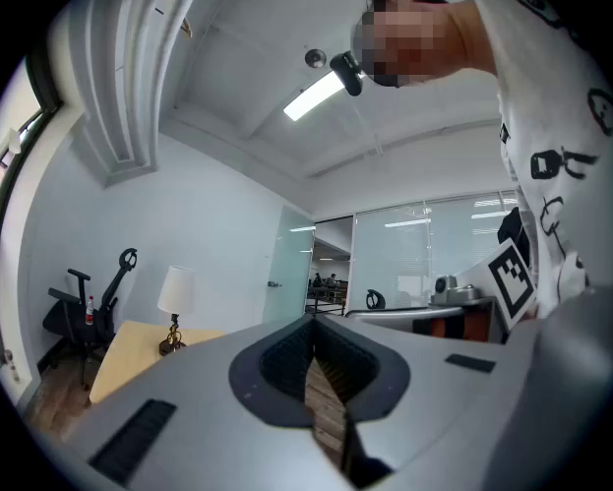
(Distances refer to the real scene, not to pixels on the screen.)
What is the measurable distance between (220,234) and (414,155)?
10.413ft

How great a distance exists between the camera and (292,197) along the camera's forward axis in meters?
2.879

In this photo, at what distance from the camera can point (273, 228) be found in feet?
7.773

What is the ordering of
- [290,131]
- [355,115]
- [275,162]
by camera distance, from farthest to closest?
[275,162] → [290,131] → [355,115]

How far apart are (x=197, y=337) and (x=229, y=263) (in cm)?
130.5

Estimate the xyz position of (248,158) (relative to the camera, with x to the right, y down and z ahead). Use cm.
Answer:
(-96.3, -143.2, 216.1)

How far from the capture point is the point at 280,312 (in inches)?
92.85

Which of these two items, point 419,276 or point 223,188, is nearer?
point 419,276

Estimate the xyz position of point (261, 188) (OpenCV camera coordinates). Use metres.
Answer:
(-0.732, -0.922, 2.255)

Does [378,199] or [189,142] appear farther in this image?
[378,199]

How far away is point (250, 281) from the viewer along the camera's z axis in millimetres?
2035

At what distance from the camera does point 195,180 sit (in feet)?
5.062

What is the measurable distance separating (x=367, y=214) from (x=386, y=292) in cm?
123.8

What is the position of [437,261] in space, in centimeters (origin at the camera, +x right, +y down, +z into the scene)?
(161.6, 20.0, 147.7)

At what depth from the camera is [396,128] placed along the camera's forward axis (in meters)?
1.699

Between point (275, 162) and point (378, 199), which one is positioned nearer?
point (378, 199)

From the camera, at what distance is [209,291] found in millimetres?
1620

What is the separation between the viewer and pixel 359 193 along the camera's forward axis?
2476mm

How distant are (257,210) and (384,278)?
211.1 cm

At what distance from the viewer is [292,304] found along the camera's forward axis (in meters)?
2.544

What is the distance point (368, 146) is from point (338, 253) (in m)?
2.797

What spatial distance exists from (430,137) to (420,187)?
1028 millimetres

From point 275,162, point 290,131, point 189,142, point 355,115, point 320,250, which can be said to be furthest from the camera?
point 320,250
